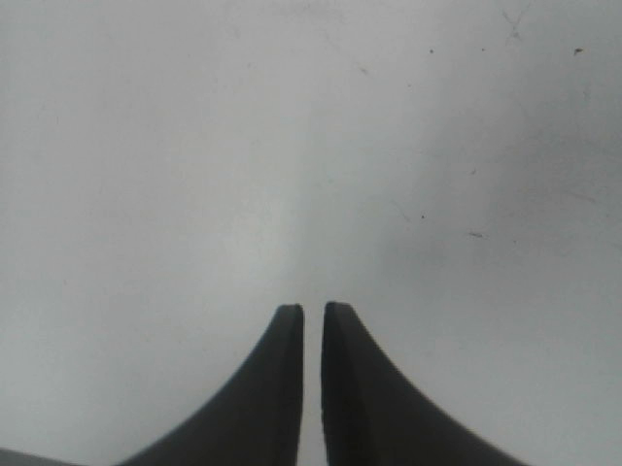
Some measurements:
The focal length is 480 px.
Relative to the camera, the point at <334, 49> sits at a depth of 0.202 metres.
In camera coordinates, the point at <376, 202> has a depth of 0.206 metres.
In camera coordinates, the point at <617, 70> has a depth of 0.187 metres.
